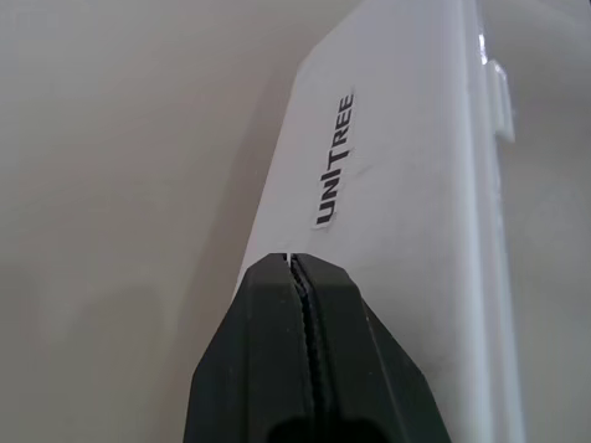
Prompt: Does point (x=348, y=344) or point (x=461, y=340) sit farther from the camera? Format: JSON
Response: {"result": "point (x=461, y=340)"}

Prompt: Straight-line distance, point (x=348, y=344) to point (x=494, y=160) in centimeters? Roughly is fine. Format: JSON
Response: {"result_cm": 7}

Prompt: Between point (x=494, y=160) and point (x=503, y=322), which is nearer the lens? Format: JSON
Response: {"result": "point (x=503, y=322)"}

